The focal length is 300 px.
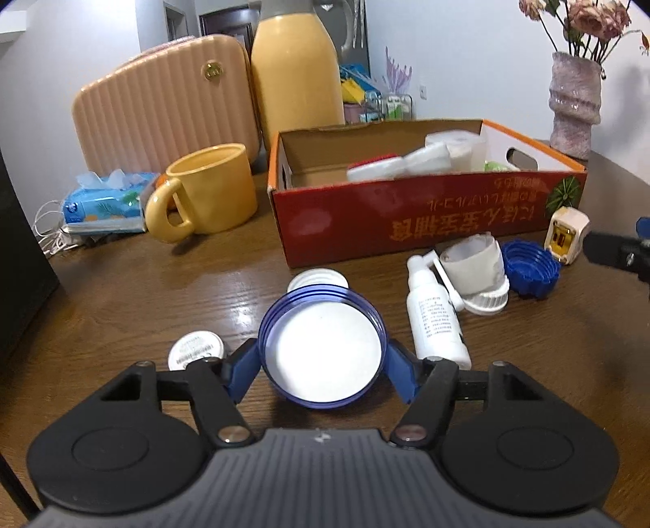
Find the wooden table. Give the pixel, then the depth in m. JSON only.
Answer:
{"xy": [141, 293], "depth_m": 0.251}

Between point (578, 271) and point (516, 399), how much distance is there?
0.22 m

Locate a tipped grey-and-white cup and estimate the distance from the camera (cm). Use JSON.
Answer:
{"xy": [475, 270], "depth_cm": 18.0}

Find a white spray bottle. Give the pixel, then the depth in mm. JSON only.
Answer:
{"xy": [436, 321], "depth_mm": 158}

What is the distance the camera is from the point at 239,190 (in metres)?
0.31

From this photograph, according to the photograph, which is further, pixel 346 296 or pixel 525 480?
pixel 346 296

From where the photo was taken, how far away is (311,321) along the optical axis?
15.9 cm

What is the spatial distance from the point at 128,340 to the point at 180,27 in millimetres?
4261

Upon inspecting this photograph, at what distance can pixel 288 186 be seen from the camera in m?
0.35

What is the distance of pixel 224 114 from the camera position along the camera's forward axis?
38.6 cm

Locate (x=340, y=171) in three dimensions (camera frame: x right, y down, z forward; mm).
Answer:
(24, -142, 417)

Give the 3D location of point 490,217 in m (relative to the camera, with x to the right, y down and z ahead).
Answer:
(0.150, -0.047, 0.241)

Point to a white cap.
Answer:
(319, 280)

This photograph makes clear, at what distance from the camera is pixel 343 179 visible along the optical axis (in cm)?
39.4

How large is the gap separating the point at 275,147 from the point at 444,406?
11.82 inches

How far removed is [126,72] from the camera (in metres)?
0.30

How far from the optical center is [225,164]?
28.4 centimetres

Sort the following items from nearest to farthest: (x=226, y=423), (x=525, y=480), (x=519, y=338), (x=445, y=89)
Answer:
(x=525, y=480) < (x=226, y=423) < (x=519, y=338) < (x=445, y=89)

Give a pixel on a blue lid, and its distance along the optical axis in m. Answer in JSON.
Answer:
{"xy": [321, 345], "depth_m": 0.151}

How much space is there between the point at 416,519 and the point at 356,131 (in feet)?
1.42

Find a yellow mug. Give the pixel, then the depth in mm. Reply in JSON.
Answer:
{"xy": [207, 193], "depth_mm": 288}

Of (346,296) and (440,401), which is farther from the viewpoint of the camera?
(346,296)

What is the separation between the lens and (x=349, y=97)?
2.31m
